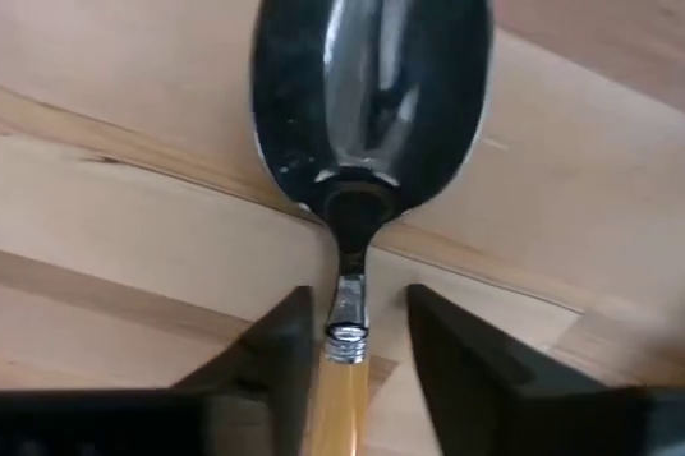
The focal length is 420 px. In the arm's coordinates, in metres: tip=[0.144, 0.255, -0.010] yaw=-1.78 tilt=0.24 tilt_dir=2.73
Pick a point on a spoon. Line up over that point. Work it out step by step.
Spoon: at (369, 102)
Spot straight below the gripper: (364, 302)
Gap right in the picture ≈ -0.002 m
Gap up in the picture ≈ 0.052 m
Picture right, in the arm's axes = (cos(yaw), sin(yaw)) = (cos(-1.78), sin(-1.78)) = (-0.208, -0.978)
Picture up, in the arm's axes = (-sin(yaw), cos(yaw)) = (0.978, -0.208)
Move = gap right × picture right + gap up × picture up = -0.002 × (-0.208, -0.978) + 0.052 × (0.978, -0.208) = (0.051, -0.009) m
New position = tip + move = (0.144, 0.255) + (0.051, -0.009) = (0.195, 0.246) m
Distance to move = √(0.051² + (-0.009)²) = 0.052 m
Lined up to begin with (within 0.02 m)? 0.052 ≥ 0.02, so no
